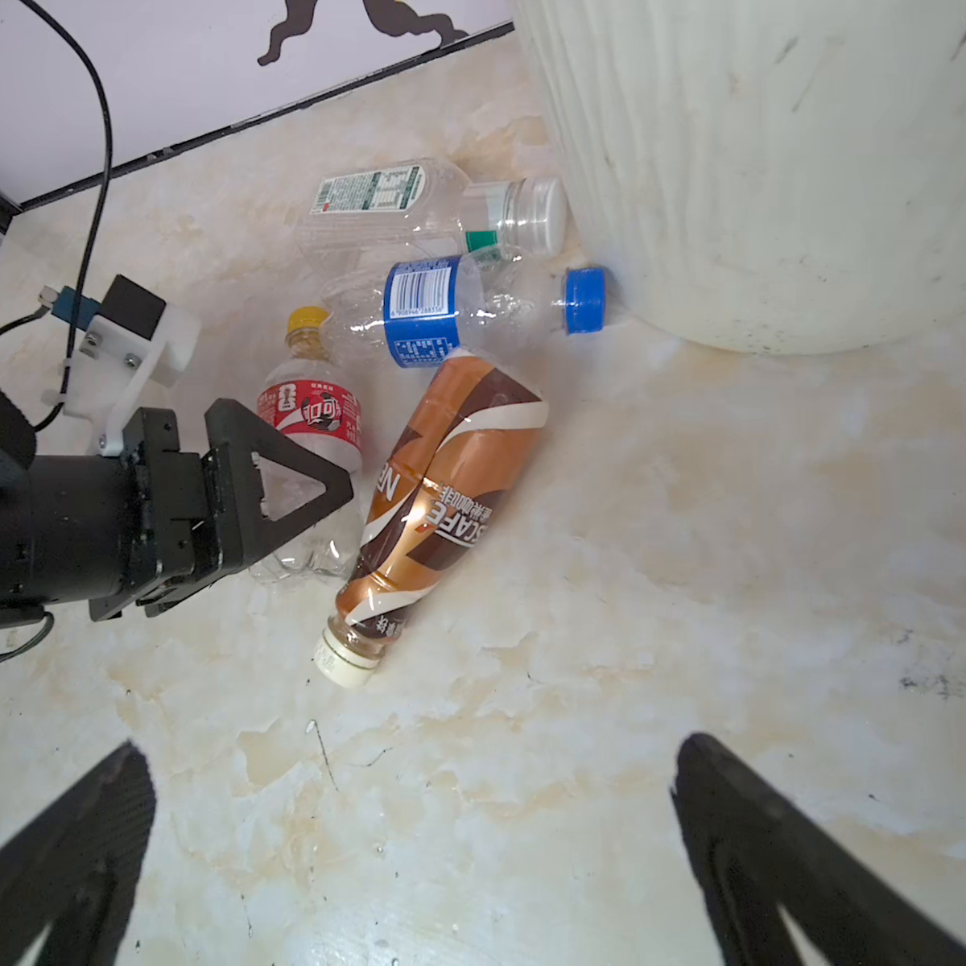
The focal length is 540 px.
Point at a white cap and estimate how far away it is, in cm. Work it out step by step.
Location: (345, 666)
Opposite edges: (316, 648), (369, 679)
Size in the image = √((369 - 316)² + (679 - 648)²) = 61 px
Actual size ≈ 3.0 cm
Depth = focal length × actual size / size in the image = 540 × 3.0 / 61 = 26.6 cm
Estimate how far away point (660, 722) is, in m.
0.226
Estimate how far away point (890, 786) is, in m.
0.191
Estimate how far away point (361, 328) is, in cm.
30.8
